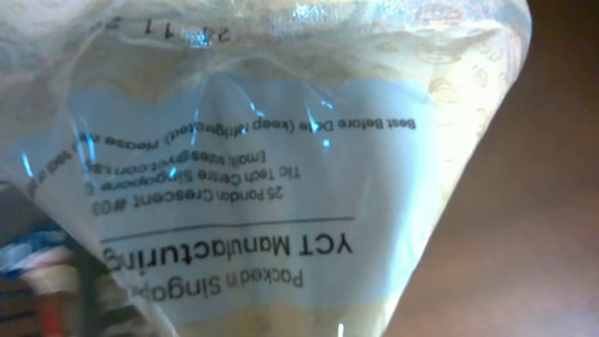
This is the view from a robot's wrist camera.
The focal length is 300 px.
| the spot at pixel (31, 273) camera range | 41.1cm |
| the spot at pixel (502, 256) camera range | 34.2cm |
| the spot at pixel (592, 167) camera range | 33.4cm |
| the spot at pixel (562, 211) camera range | 33.4cm |
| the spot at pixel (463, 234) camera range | 35.8cm |
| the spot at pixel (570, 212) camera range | 33.1cm |
